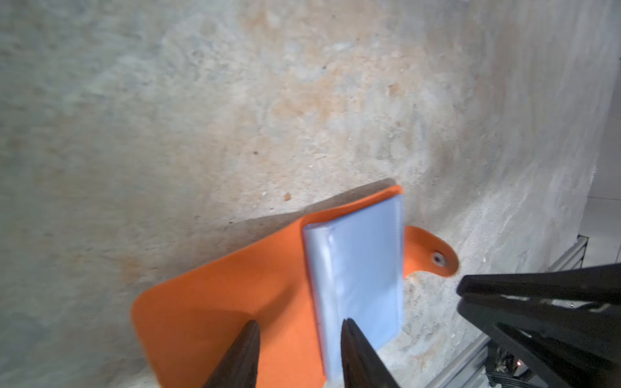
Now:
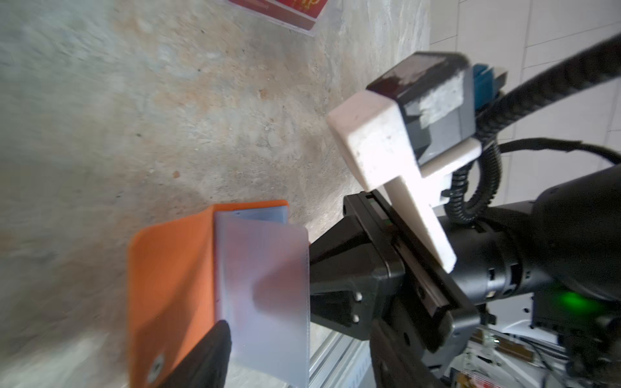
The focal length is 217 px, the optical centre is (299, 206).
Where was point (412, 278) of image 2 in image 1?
moved
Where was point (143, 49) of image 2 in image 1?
[268, 49]
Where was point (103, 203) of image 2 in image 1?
[216, 229]
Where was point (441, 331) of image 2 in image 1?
moved
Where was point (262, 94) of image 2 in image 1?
[392, 90]
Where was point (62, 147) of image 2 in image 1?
[186, 170]
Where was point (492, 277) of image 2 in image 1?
moved
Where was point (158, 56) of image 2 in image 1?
[283, 55]
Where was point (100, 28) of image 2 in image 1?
[229, 30]
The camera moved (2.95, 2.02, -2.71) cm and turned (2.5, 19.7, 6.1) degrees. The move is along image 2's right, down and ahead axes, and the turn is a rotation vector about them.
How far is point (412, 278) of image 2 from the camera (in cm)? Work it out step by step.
In image 1: it moved, so can't triangulate
Estimated depth ≈ 11.3 cm
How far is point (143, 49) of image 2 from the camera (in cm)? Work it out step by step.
In image 1: (268, 49)
Lens distortion: small, but non-square pixels can throw off triangulation
Estimated depth ≈ 10.9 cm
